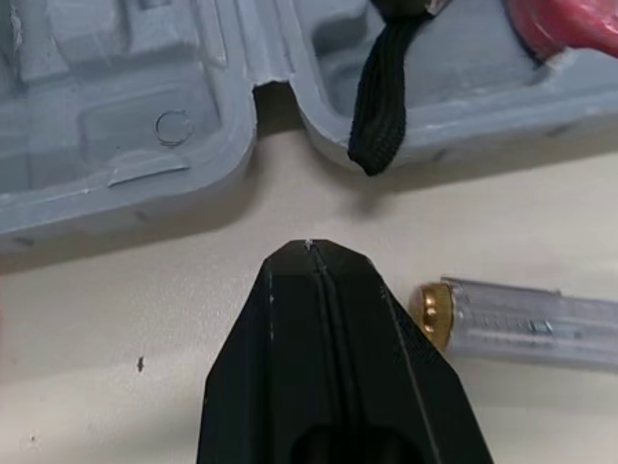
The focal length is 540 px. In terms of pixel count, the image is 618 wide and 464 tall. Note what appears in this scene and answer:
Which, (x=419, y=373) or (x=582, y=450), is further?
(x=582, y=450)

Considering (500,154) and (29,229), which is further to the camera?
(500,154)

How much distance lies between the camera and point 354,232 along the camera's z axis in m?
0.111

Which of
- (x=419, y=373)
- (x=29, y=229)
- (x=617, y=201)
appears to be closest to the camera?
(x=419, y=373)

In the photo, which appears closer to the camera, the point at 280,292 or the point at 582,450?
the point at 280,292

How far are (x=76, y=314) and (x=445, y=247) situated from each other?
3.03 inches

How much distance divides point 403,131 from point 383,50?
0.021 meters

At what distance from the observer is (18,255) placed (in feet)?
0.364

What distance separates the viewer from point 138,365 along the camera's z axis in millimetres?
106

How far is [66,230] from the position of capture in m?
0.096

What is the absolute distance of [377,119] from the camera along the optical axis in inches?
3.70

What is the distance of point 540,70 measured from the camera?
10.4 centimetres

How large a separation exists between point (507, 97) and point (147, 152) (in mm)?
66

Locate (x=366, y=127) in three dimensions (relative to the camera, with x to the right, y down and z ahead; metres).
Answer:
(0.010, -0.018, 0.093)

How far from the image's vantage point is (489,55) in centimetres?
12.0

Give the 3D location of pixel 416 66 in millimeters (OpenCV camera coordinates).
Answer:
(23, -36, 118)

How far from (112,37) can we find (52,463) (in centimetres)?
8.6

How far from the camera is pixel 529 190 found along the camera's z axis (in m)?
0.113

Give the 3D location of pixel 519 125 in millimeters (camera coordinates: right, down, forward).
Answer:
(37, -19, 98)

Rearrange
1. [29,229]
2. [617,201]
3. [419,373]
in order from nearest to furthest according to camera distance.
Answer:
1. [419,373]
2. [29,229]
3. [617,201]

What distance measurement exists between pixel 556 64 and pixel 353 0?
0.040m

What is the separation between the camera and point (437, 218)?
4.37 inches
